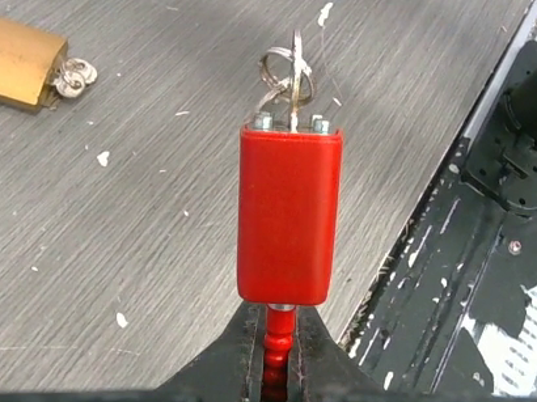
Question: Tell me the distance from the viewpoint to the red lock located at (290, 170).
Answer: The red lock located at (290, 170) sits about 86 millimeters away.

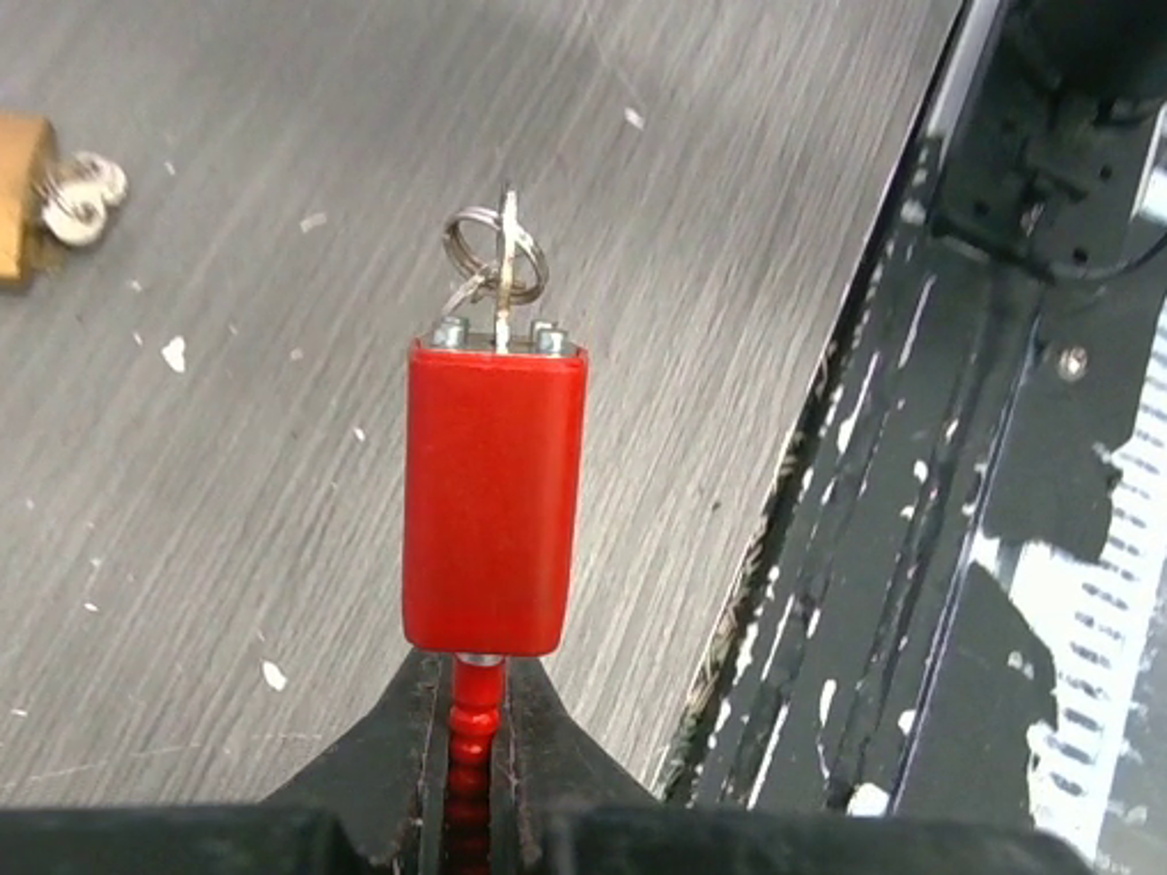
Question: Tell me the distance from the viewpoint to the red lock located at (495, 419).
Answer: The red lock located at (495, 419) sits about 85 millimeters away.

